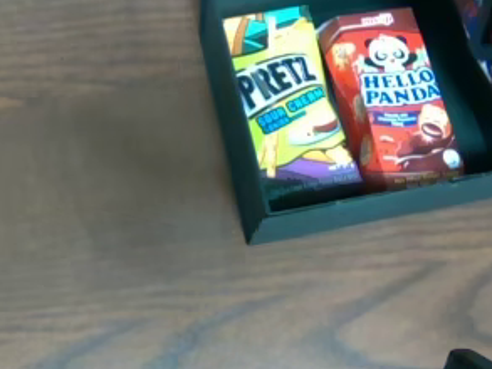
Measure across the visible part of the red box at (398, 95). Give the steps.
Physical size ≈ 6.8 cm
Edge pixels: (340, 114), (436, 84)
Size in the image = √((436 - 340)² + (114 - 84)²) = 101 px
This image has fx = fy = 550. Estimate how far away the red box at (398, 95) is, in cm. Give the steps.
Distance = focal length · physical size / size in the image = 550 · 6.8 / 101 = 37.0 cm
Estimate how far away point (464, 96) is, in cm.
42.5
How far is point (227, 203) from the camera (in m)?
0.405
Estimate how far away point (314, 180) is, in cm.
37.5
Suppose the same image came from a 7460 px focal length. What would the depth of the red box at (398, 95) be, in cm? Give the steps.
Distance = focal length · physical size / size in the image = 7460 · 6.8 / 101 = 502.3 cm
